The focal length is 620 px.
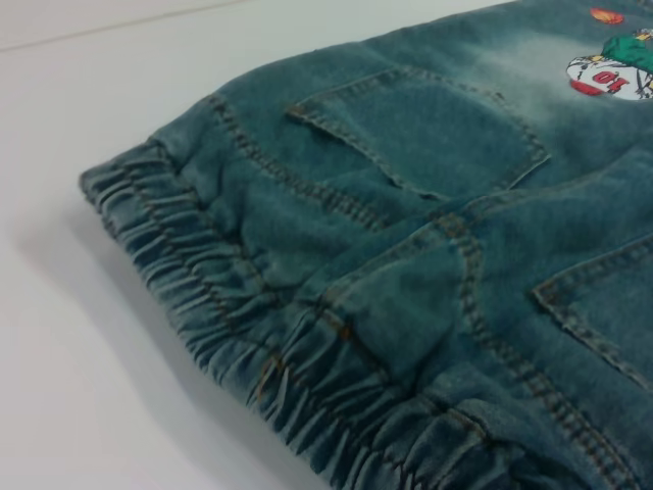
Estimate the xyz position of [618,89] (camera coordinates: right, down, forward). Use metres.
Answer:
(0.203, -0.108, 0.426)

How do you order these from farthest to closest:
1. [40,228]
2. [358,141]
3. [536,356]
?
1. [358,141]
2. [40,228]
3. [536,356]

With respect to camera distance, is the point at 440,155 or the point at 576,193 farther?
the point at 440,155

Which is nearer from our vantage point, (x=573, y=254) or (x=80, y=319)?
(x=80, y=319)

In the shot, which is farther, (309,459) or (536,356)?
(536,356)

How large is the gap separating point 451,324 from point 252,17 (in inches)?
11.93

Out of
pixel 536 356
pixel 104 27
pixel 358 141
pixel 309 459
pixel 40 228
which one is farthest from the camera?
pixel 104 27

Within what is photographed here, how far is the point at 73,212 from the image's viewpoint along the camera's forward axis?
0.29 meters

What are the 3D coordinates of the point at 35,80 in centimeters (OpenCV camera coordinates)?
(-16.8, -10.0, 37.1)

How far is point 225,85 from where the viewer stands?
35.3 cm

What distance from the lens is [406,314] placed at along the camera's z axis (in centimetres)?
24.8

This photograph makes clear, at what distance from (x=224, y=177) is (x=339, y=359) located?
0.12 m

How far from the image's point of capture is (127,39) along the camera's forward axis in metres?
0.41

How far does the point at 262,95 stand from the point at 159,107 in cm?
6.2

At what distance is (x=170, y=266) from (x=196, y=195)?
47mm

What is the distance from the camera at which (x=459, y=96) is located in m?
0.39

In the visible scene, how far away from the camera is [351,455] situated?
216 mm

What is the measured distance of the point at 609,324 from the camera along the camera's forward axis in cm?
27.0

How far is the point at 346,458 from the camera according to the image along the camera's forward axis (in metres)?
0.22

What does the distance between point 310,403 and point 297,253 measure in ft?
0.24

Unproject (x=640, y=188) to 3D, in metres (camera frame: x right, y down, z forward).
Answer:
(0.162, -0.030, 0.316)

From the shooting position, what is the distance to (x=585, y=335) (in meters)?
0.26

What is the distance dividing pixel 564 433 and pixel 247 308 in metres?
0.13
